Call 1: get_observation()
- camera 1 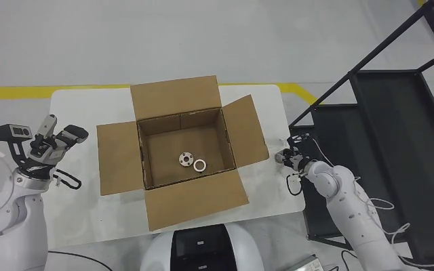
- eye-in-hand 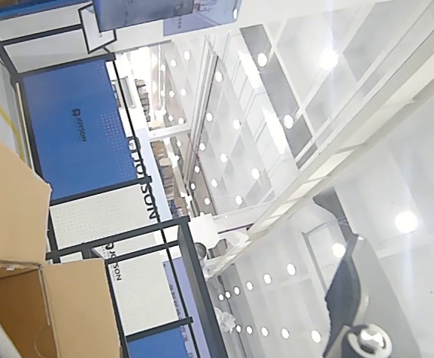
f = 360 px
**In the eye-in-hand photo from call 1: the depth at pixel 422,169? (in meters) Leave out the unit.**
5.12

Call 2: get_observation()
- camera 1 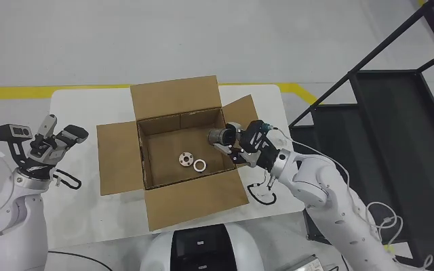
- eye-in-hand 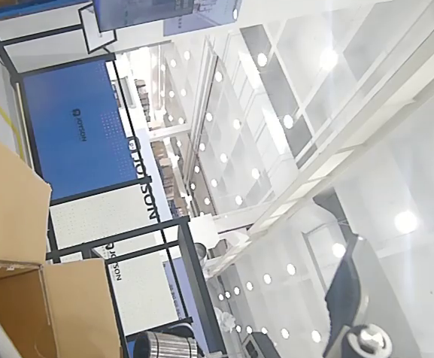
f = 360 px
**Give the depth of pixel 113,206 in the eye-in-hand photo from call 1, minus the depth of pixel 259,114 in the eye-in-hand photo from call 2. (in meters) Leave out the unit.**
-3.01

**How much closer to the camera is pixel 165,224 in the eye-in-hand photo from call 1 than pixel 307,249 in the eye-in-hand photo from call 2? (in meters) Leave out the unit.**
5.31

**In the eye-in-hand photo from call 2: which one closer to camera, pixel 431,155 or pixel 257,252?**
pixel 431,155

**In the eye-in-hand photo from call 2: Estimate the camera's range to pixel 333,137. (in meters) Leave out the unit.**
5.59

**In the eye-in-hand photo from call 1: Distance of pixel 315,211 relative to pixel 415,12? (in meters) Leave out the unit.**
3.17

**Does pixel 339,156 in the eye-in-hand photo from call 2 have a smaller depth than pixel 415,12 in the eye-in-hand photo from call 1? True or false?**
False.

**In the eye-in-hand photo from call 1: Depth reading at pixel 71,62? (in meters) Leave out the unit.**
3.63

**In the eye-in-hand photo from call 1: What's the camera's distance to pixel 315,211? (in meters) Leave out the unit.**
6.49

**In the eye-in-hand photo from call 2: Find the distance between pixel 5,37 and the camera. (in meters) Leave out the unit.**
3.11

